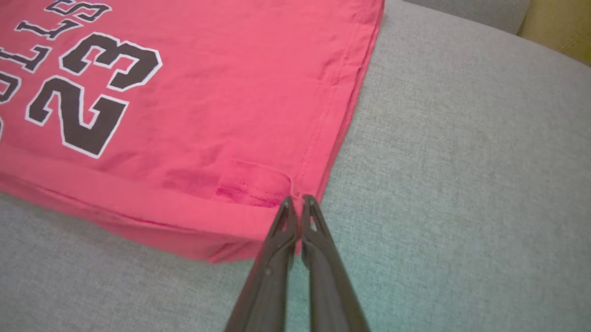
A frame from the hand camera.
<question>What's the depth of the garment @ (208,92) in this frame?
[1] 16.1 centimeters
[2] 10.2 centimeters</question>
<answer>1</answer>
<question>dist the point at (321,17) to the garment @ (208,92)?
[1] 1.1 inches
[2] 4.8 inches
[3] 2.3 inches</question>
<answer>2</answer>
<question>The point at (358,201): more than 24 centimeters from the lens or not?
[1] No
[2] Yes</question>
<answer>1</answer>
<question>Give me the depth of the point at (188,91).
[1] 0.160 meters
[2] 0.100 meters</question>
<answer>1</answer>
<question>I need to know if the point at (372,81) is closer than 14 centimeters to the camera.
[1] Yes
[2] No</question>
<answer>2</answer>
